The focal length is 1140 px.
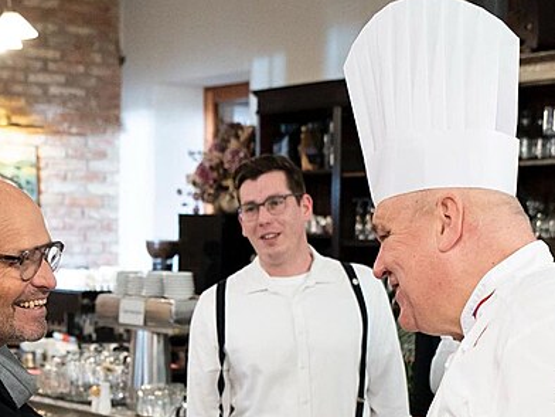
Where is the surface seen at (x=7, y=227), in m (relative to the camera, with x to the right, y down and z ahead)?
(-0.48, 0.03, 2.03)

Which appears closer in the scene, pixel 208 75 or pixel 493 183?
pixel 493 183

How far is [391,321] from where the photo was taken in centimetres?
320

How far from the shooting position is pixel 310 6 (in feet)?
25.1

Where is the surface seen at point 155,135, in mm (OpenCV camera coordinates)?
(-980, -583, 9106)

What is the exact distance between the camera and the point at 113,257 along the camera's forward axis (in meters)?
9.27

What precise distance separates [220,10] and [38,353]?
156 inches

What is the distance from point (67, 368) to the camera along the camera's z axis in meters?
4.49

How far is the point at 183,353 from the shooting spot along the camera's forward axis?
15.5 ft

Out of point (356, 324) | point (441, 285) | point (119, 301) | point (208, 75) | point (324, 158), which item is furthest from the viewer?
point (208, 75)

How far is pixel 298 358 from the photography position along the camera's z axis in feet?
9.99

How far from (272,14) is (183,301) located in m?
4.25

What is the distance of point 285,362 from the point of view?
303 centimetres

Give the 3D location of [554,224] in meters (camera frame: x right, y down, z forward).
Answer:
(1.36, 0.08, 5.56)

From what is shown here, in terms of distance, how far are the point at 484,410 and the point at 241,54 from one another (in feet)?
23.0

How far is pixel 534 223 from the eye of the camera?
5.70 m

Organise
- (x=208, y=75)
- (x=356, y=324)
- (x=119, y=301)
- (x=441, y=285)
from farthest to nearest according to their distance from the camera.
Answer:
(x=208, y=75) → (x=119, y=301) → (x=356, y=324) → (x=441, y=285)

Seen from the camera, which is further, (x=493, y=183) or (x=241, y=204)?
(x=241, y=204)

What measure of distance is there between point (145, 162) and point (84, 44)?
41.6 inches

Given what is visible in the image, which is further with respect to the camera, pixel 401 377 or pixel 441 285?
pixel 401 377

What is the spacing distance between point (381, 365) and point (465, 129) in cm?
161

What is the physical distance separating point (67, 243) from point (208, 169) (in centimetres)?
191

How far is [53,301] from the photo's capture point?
526 cm
